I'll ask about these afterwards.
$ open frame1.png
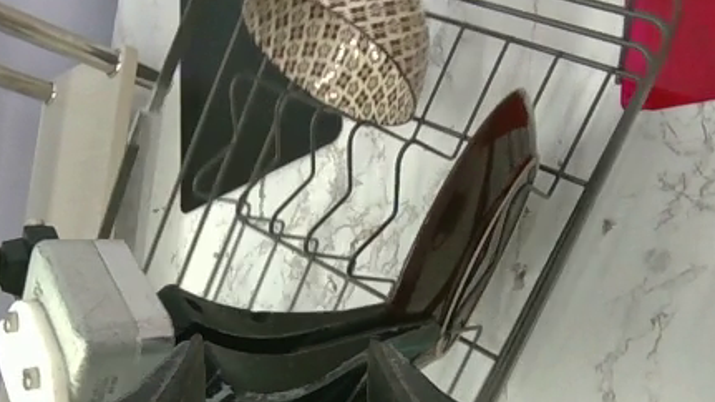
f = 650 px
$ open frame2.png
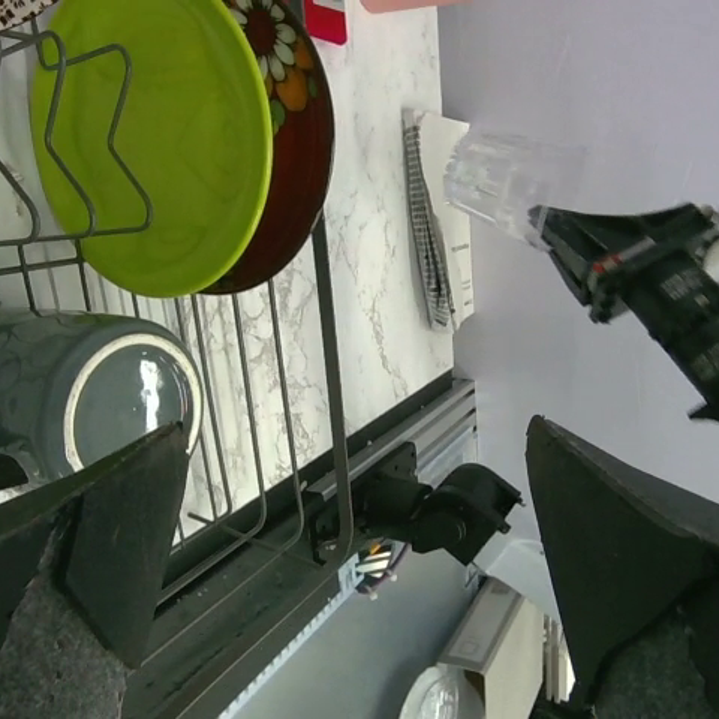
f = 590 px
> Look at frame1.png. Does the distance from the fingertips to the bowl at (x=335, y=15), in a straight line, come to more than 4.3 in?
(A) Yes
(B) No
A
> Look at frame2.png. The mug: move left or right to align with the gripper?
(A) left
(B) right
B
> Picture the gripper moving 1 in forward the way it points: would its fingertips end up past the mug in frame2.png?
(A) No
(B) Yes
A
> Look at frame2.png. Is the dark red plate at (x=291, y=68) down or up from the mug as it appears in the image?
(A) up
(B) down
A
